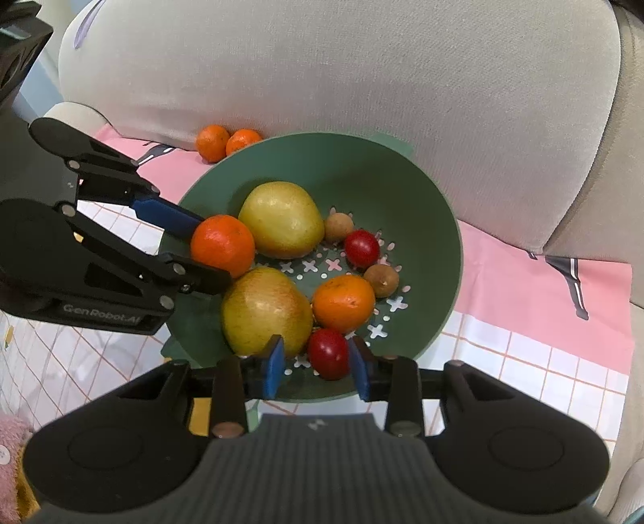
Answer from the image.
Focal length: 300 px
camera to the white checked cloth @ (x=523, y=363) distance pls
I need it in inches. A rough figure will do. Approx. 8 in
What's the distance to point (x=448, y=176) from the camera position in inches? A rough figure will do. Approx. 10 in
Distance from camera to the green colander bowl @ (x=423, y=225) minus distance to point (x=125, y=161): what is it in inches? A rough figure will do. Approx. 2 in
